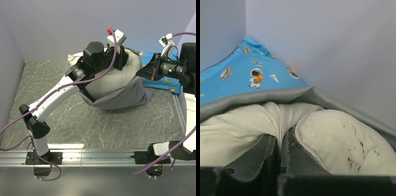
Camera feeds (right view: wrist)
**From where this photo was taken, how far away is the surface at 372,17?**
about 52.3 cm

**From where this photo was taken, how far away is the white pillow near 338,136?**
about 11.0 cm

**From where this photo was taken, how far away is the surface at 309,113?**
about 12.4 cm

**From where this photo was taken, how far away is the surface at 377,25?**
about 52.9 cm

